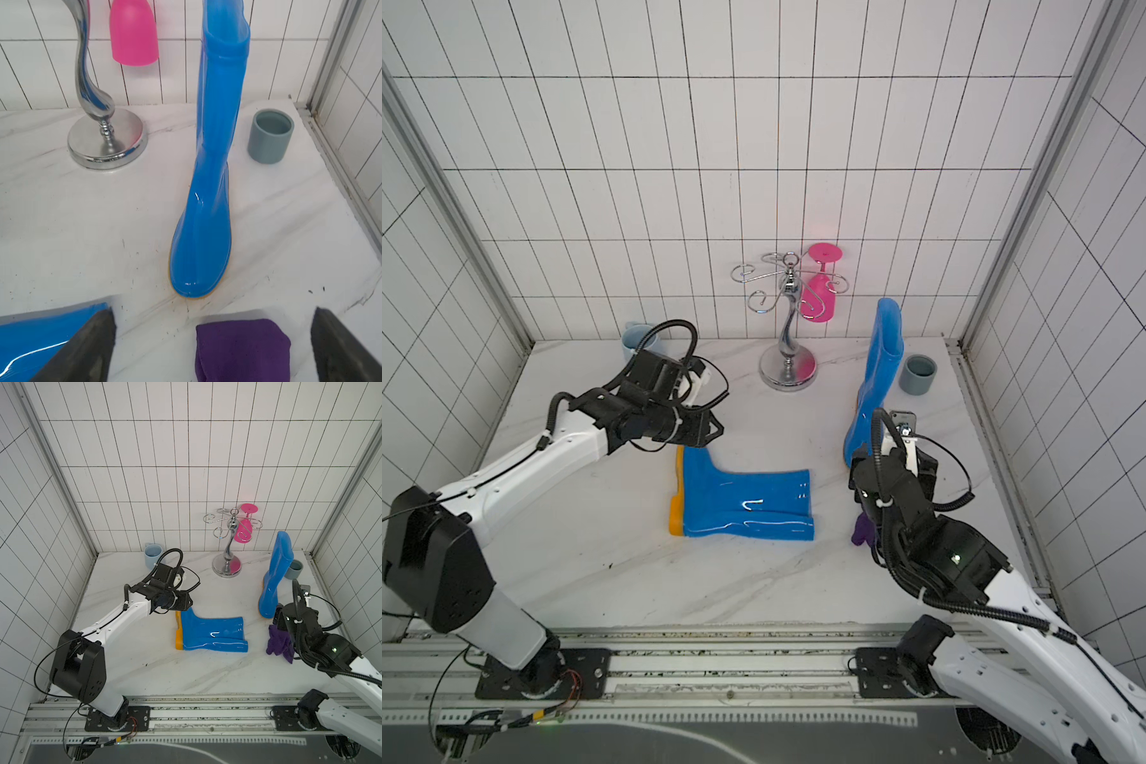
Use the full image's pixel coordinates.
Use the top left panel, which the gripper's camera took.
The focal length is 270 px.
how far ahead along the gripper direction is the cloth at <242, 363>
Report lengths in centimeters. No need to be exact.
10
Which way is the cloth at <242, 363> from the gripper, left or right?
right
